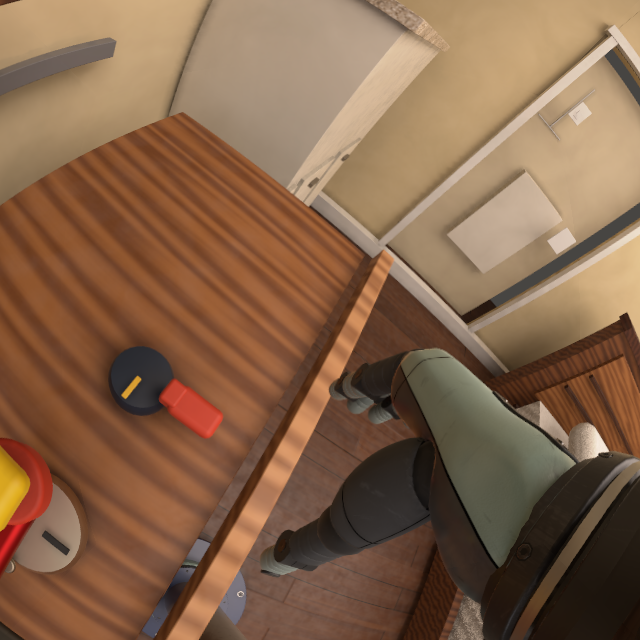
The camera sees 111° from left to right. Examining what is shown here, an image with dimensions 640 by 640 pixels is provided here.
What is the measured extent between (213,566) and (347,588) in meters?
1.37

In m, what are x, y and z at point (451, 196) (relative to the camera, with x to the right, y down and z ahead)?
(0.859, -0.807, 1.944)

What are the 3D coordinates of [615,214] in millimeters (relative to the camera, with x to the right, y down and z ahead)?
(1884, -673, 1438)

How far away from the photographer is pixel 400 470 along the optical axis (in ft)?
0.29

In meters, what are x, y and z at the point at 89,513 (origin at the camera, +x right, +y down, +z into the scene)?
(-0.237, 0.199, 0.241)

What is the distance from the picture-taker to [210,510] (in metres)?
0.31

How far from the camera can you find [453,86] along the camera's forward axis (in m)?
1.35

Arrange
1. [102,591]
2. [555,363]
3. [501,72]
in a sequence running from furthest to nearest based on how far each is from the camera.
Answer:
[555,363], [501,72], [102,591]

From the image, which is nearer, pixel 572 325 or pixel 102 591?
pixel 102 591

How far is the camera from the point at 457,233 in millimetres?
2032

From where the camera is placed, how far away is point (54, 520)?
19.9 cm

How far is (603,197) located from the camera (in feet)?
4.67

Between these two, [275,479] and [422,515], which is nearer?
[422,515]

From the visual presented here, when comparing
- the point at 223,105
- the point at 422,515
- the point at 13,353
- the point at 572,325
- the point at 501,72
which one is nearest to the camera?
the point at 422,515

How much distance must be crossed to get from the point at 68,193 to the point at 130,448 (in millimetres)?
373

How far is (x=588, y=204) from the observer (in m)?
1.51

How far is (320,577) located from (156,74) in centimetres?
194.0

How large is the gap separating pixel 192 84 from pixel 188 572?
1557 millimetres

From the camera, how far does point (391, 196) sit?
1980 mm

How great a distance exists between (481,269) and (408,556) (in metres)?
1.89

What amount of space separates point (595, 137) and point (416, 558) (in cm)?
257.8

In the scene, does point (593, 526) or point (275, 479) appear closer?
point (593, 526)

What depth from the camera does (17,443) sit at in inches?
5.25
